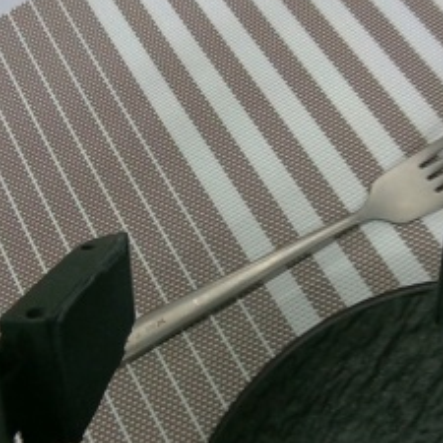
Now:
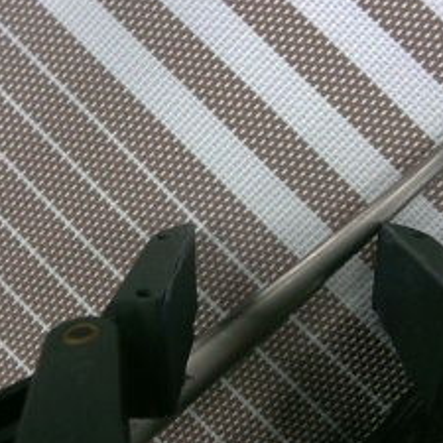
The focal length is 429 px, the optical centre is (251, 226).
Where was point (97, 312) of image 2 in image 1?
hidden
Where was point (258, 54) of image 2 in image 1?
[257, 142]
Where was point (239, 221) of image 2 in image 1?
[221, 234]
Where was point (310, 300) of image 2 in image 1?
[252, 292]
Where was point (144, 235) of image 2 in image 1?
[161, 230]
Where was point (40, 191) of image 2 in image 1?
[105, 190]
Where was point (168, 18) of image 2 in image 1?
[210, 112]
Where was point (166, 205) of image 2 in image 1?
[179, 215]
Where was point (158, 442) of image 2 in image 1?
[129, 368]
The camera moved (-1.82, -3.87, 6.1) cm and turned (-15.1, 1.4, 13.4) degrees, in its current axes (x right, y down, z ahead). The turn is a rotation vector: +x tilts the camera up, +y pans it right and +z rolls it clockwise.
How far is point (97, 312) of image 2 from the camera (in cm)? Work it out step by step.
Match in image 1: hidden, so can't triangulate
Depth by eye ≈ 11.8 cm
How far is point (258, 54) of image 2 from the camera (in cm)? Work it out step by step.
Match in image 1: (257, 142)
Lens distortion: small
With the camera's turn undone = (257, 142) rotated by (15.1, -1.4, -13.4) degrees = (211, 18)
Shift in x = 211 - 258 = -47 px
Pixels from centre = 211 - 251 = -40 px
Depth = (focal length · move right - pixels from centre · move ahead) / shift = (429 · (-1.82) - (-40) · 6.1) / (-47) = (-780.78 - (-244)) / (-47) = -536.78 / (-47) = 11.4 cm
